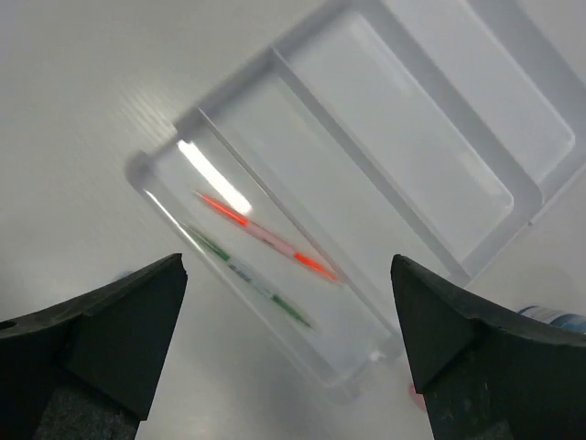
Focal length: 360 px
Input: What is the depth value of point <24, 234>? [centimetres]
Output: 28.9cm
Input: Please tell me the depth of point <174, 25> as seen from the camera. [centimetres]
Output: 31.4cm
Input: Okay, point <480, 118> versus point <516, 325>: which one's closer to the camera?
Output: point <516, 325>
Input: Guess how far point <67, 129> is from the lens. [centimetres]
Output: 29.8cm
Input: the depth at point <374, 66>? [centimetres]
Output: 33.6cm
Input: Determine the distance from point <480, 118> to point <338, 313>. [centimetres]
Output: 22.0cm
